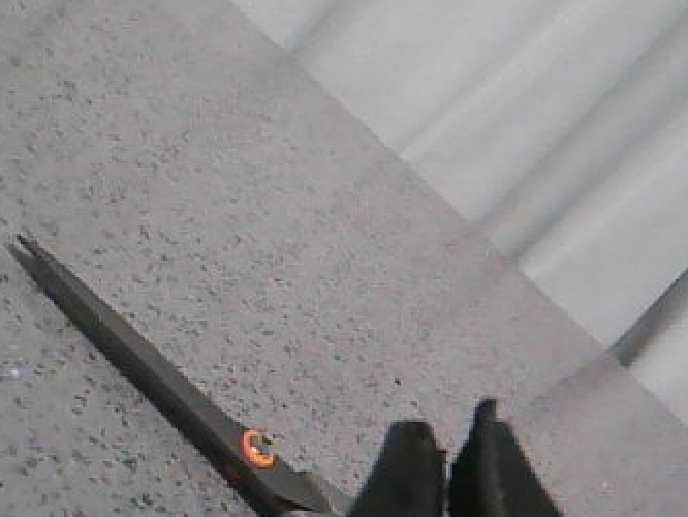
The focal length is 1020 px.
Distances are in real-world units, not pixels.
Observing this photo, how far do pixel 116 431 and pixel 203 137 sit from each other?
0.605 feet

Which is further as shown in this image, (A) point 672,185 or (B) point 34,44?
(A) point 672,185

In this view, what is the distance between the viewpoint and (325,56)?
626 millimetres

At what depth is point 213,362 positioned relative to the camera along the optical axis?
0.302m

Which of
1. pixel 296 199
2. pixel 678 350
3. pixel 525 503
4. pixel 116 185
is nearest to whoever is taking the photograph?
pixel 525 503

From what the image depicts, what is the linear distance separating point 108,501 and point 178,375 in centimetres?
4.8

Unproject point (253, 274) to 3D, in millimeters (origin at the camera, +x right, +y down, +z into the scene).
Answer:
(-31, 5, 359)

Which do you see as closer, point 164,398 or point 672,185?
point 164,398

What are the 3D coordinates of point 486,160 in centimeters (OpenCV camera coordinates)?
(8.8, -6.0, 62.0)

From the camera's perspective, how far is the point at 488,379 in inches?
18.19

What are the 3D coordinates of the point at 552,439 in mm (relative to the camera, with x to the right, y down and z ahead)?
(97, 84, 471)

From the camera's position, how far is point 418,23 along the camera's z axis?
0.614 metres

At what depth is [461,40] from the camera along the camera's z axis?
0.605 meters

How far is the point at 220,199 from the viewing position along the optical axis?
0.382 metres

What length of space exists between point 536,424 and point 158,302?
229mm

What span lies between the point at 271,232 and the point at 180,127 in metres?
0.055

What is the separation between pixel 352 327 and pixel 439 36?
278 mm

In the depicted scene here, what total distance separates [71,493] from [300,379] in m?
0.116

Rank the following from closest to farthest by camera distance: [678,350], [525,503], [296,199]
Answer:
[525,503] → [296,199] → [678,350]

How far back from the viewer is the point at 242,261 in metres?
0.360

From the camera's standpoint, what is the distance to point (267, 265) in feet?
1.228

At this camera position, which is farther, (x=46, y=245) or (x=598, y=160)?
(x=598, y=160)

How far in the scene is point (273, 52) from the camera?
0.573 meters
